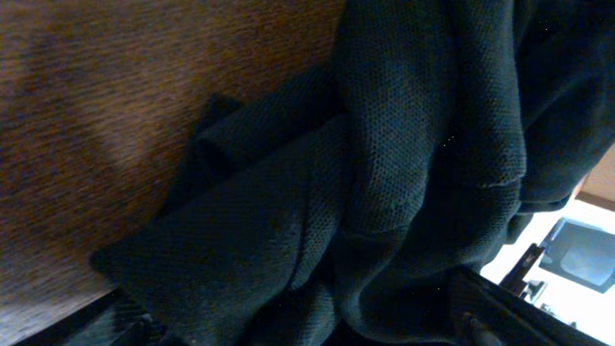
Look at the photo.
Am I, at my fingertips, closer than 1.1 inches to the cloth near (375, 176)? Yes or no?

no

